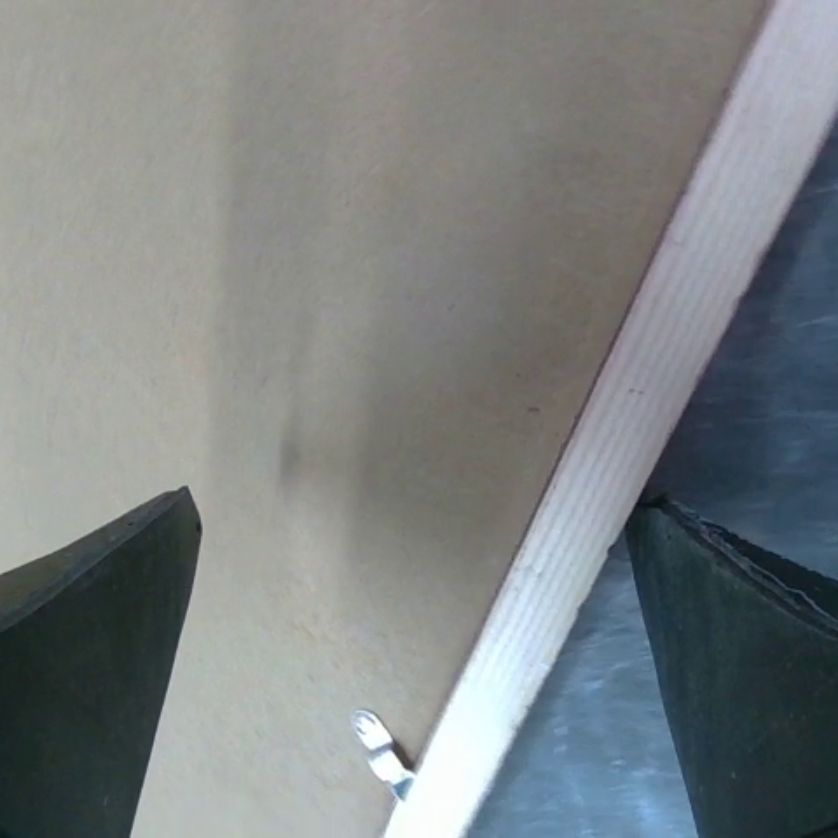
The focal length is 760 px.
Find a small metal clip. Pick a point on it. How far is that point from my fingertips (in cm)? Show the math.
Where the fingertips would meet: at (408, 506), depth: about 15.0 cm
Small metal clip: at (386, 763), depth: about 18.5 cm
Forward = object depth - fingertip depth = 18.5 - 15.0 = 3.5 cm
Right of the fingertips: about -0.6 cm
Down from the fingertips: about 6.7 cm
Straight-line distance = sqrt(forward^2 + right^2 + down^2) = sqrt(3.5^2 + (-0.6)^2 + 6.7^2) = 7.6 cm
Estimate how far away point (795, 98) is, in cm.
12.5
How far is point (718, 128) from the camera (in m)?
0.13
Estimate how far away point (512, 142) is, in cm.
14.4
